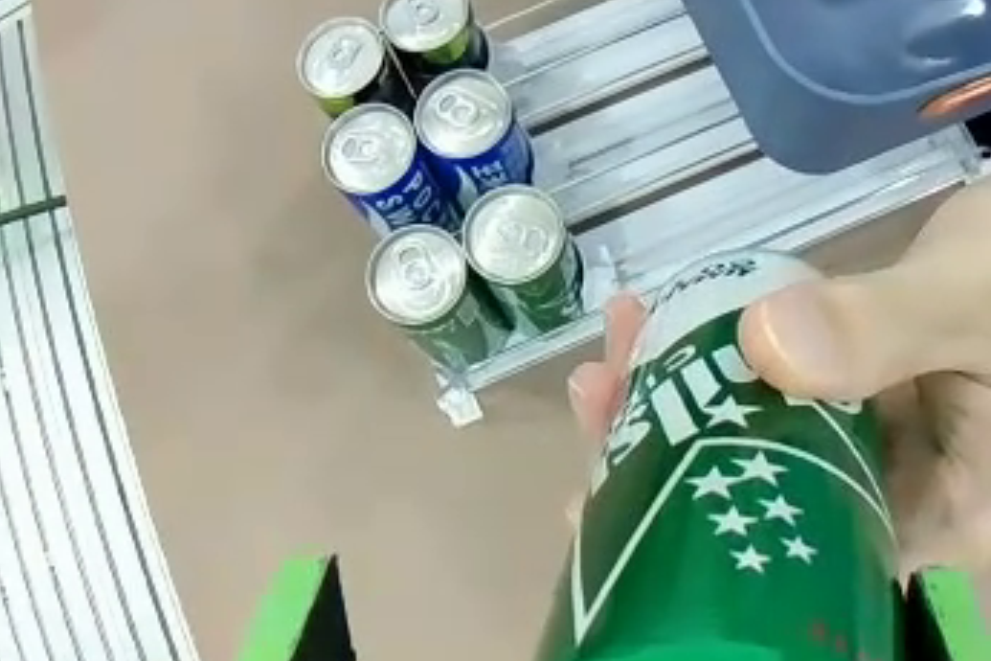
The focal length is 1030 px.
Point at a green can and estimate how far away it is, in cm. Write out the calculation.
Location: (417, 285)
Edges: (391, 324), (467, 278)
Span in pixels = sqrt((467 - 391)^2 + (324 - 278)^2) = 89 px
True span: about 4.4 cm
Distance from the camera = focal length * true span / span in pixels = 1030 * 4.4 / 89 = 50.9 cm
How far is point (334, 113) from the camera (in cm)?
57.7
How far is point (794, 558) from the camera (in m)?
0.124
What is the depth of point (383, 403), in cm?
63.9
